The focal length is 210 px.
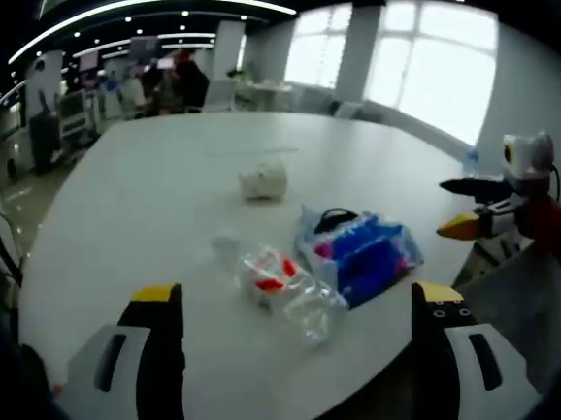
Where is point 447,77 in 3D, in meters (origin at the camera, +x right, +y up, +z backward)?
(1.893, 1.510, -1.382)

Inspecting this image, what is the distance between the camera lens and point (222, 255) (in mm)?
272

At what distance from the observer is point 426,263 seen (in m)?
0.297

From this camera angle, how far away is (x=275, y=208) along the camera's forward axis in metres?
0.377

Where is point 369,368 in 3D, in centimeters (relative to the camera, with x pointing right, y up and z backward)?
(9.1, -17.4, -15.9)

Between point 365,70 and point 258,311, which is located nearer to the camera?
point 258,311

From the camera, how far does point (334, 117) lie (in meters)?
1.384

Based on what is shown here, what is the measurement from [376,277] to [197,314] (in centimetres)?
22.6

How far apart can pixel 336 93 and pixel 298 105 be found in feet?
3.122

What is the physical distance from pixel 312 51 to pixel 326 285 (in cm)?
434.5

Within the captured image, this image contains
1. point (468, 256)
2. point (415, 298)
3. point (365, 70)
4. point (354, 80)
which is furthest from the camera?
point (354, 80)

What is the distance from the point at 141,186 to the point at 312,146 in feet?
1.827

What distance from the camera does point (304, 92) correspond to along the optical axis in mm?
2427

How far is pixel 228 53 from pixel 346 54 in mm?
3387

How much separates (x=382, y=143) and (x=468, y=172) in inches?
32.60

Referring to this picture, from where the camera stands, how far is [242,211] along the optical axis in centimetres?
35.4

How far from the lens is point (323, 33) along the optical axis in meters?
2.735

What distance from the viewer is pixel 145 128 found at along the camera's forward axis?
69.2 cm

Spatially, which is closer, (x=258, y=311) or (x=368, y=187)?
(x=258, y=311)

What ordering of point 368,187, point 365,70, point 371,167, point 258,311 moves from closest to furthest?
point 258,311
point 368,187
point 371,167
point 365,70

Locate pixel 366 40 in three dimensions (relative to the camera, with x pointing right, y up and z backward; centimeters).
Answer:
(123.5, 253.1, -209.2)

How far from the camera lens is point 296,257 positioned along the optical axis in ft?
0.947

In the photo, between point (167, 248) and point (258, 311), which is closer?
point (258, 311)
